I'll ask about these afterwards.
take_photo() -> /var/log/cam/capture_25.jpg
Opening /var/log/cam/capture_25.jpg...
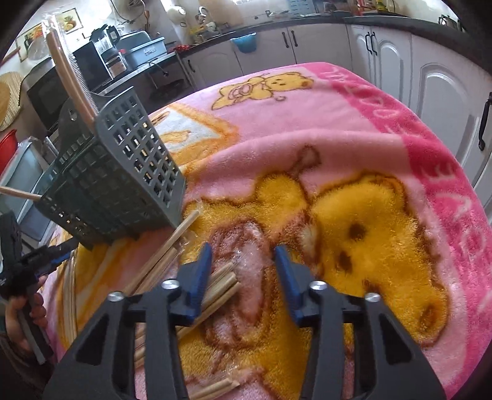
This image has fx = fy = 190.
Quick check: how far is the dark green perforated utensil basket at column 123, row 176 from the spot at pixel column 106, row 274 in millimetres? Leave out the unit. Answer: 129
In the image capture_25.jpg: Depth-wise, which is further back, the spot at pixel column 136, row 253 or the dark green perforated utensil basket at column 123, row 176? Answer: spot at pixel column 136, row 253
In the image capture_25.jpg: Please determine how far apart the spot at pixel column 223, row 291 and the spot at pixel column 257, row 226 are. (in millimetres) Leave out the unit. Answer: 55
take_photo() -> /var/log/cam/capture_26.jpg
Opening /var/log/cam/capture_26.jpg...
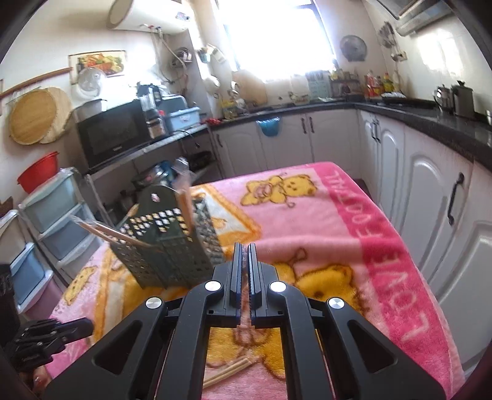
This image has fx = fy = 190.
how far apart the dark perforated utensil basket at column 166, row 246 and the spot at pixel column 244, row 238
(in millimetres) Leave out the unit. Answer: 166
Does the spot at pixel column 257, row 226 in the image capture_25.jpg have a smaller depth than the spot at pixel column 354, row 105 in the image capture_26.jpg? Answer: yep
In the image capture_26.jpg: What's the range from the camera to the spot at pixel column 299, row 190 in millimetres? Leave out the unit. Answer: 491
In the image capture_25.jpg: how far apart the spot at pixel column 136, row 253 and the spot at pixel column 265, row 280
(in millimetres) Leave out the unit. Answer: 132
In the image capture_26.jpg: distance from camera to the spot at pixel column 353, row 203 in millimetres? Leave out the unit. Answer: 365
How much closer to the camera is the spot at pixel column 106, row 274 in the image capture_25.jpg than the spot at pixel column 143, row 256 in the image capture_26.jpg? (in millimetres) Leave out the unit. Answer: 100
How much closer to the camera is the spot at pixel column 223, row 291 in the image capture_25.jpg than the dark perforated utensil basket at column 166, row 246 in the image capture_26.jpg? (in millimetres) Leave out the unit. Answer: 132
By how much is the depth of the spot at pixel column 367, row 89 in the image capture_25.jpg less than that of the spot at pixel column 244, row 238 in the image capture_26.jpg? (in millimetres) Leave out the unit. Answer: 155
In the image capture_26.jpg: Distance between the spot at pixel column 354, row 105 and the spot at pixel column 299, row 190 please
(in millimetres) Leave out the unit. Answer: 1115
